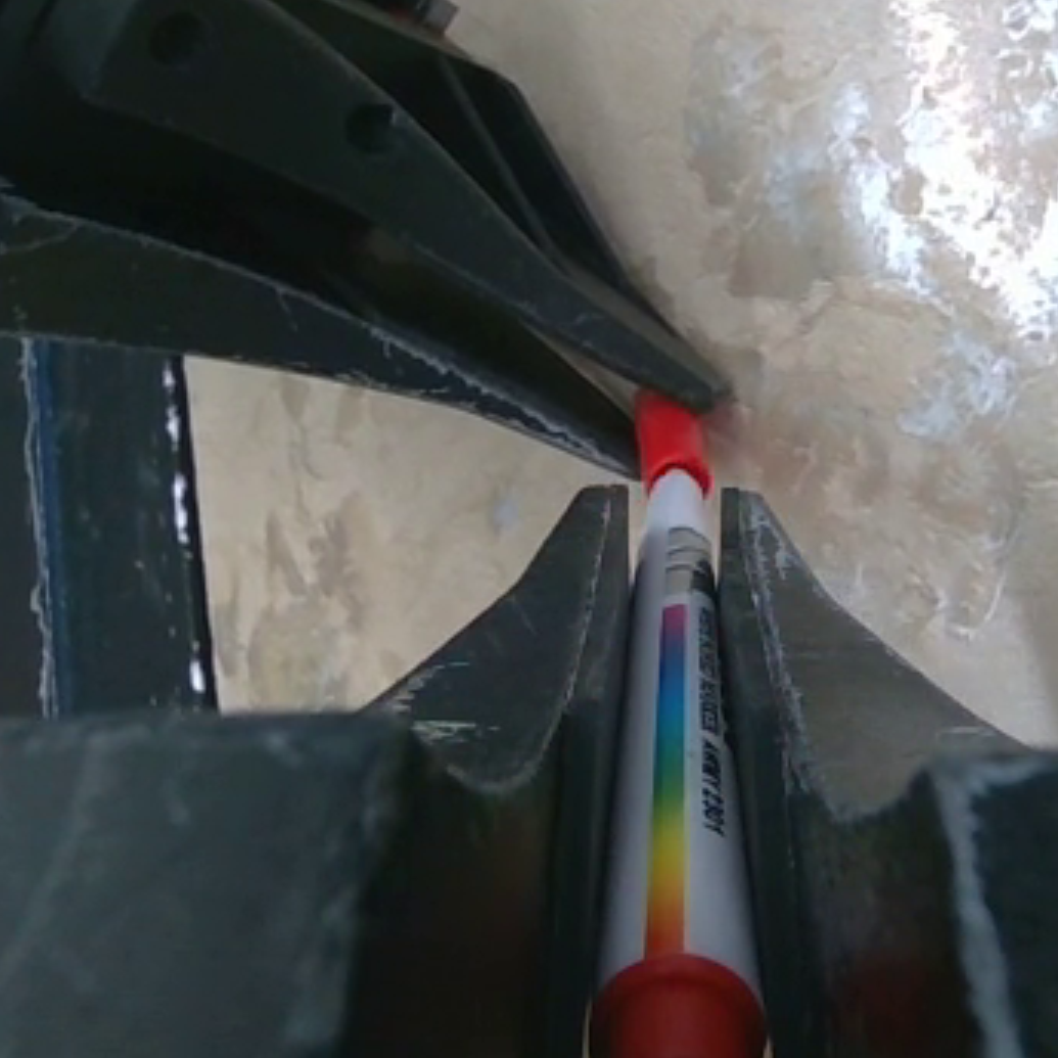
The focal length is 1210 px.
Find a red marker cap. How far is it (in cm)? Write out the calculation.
Pixel: (676, 1025)
Edge pixels: (593, 1021), (762, 1021)
Span in the image = 762 - 593 = 169 px
Physical span: about 1.1 cm
Distance from the camera = focal length * physical span / span in the image = 1210 * 1.1 / 169 = 7.9 cm
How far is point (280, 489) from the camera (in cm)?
30.3
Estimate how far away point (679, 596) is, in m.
0.13
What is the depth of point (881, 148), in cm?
21.7
